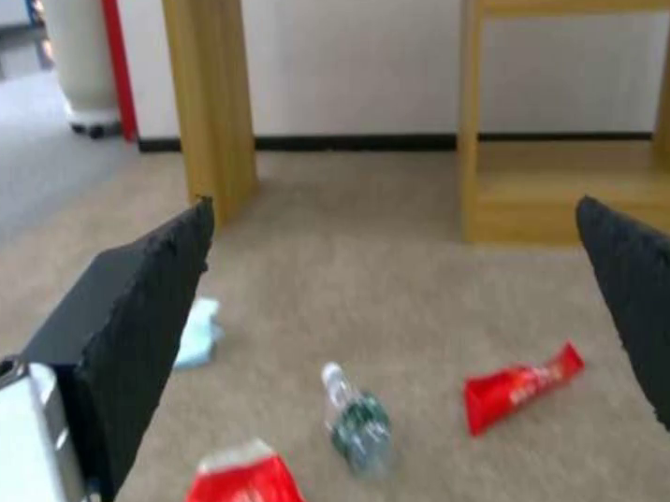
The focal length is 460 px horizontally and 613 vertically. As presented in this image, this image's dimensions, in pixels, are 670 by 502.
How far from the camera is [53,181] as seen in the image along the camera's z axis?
163.9 centimetres

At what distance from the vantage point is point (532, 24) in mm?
1397

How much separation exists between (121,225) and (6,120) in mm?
1815

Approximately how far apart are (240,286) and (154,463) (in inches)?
14.85

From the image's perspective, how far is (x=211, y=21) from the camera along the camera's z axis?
3.755 feet

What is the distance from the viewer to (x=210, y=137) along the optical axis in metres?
1.159

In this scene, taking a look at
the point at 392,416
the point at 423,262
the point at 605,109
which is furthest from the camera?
the point at 605,109

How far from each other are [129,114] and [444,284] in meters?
1.569

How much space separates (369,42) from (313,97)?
0.822 ft

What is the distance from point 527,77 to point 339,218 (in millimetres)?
762

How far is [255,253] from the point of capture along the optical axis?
3.626 feet

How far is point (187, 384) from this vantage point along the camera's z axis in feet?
2.528

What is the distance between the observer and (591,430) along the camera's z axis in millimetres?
618

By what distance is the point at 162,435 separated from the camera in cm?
69.0

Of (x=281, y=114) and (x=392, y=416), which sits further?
(x=281, y=114)

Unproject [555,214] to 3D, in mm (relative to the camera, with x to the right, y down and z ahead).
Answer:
(489, -61, 977)

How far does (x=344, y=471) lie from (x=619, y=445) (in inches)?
14.58

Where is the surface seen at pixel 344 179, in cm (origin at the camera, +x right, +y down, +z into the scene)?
(3.1, -17.1, 144.1)

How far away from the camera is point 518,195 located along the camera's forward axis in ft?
3.278

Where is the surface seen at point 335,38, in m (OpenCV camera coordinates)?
(0.001, -0.557, 1.558)

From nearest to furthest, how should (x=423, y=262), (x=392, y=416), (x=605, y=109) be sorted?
(x=392, y=416)
(x=423, y=262)
(x=605, y=109)

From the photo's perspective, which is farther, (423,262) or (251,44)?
(251,44)

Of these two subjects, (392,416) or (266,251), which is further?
(266,251)
